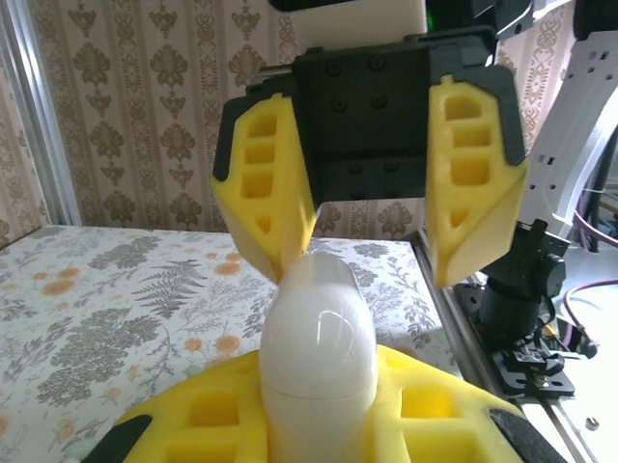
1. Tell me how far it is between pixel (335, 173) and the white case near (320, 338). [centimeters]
About 12.0cm.
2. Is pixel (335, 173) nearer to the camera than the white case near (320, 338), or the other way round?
The white case near (320, 338).
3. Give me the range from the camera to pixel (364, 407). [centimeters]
About 6.1cm.
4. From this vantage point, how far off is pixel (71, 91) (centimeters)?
About 68.7cm.
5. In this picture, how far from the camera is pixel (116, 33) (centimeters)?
About 64.3cm.
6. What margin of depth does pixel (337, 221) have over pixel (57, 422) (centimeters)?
About 41.8cm.
